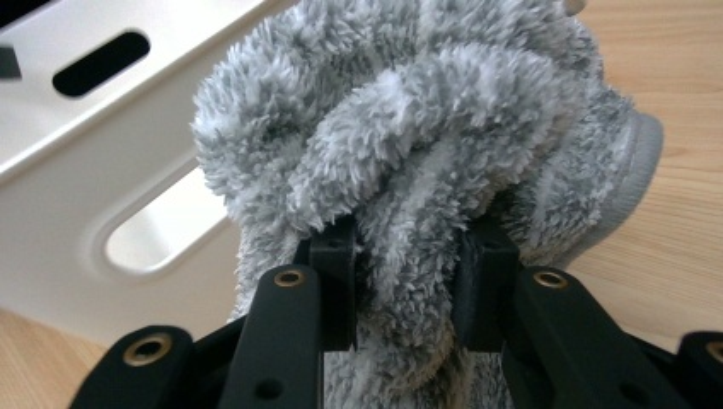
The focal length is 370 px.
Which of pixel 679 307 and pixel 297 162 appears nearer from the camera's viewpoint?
pixel 297 162

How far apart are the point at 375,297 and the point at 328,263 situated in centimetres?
1.5

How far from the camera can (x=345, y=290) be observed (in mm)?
79

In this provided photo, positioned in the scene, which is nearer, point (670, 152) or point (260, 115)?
point (260, 115)

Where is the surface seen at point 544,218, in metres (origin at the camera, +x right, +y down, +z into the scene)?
(0.044, 0.004, 0.088)

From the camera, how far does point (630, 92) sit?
0.795 feet

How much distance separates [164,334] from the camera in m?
0.060

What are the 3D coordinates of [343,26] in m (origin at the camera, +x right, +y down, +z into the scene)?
(-0.004, -0.038, 0.079)

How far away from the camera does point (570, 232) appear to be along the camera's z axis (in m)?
0.088

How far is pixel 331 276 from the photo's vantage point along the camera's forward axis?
7.9 centimetres

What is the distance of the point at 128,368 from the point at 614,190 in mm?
102

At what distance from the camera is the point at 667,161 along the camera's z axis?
0.669 ft

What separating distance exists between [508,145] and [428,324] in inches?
1.71

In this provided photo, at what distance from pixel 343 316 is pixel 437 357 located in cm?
2.6

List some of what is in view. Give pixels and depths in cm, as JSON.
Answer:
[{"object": "cloth", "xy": [418, 171], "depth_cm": 8.1}]

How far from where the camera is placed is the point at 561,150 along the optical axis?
0.289ft

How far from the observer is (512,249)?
0.244 feet

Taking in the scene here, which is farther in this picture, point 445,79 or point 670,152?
point 670,152
